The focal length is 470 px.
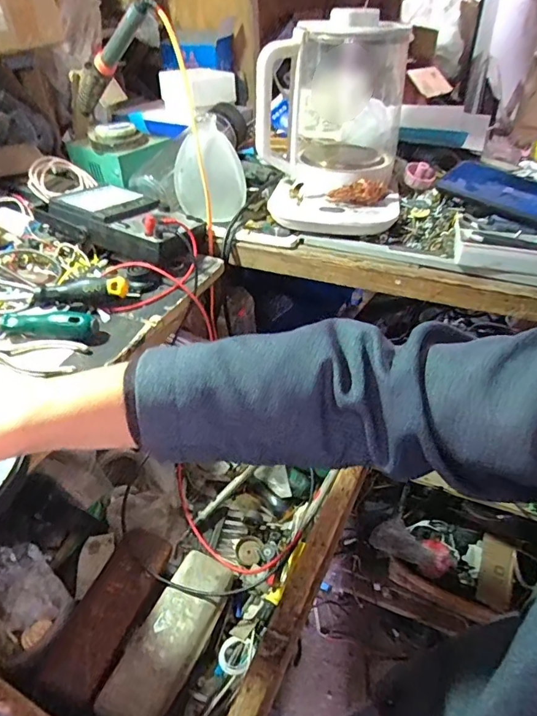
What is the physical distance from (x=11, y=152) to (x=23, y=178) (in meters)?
0.082

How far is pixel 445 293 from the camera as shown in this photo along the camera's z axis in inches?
21.37

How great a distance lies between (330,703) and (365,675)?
0.088 metres

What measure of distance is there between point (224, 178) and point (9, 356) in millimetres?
348

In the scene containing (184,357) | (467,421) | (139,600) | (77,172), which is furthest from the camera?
(77,172)

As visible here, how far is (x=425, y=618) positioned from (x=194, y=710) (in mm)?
725

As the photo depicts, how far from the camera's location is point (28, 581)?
1.395 feet

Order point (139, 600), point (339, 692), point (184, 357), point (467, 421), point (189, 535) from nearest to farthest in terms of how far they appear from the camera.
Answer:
point (467, 421) → point (184, 357) → point (139, 600) → point (189, 535) → point (339, 692)

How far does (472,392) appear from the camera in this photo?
0.272 meters

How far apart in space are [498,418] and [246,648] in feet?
1.083

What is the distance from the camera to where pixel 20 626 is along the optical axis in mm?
409

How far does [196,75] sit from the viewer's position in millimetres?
805

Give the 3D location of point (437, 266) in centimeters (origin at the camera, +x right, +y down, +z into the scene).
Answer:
(19.7, -10.7, 54.7)

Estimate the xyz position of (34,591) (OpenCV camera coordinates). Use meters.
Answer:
(-0.207, 0.206, 0.424)

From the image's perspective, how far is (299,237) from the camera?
0.602 meters

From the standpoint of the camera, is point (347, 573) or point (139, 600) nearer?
point (139, 600)

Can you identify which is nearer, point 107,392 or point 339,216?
point 107,392

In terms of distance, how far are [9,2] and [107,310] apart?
1.417 feet

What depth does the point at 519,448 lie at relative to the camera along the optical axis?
256 mm

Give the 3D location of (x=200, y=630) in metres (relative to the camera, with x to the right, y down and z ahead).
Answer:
(-0.061, 0.245, 0.430)

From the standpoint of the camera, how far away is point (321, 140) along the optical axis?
757mm

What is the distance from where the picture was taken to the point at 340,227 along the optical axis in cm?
58.0

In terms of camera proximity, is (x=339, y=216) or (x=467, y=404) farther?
(x=339, y=216)
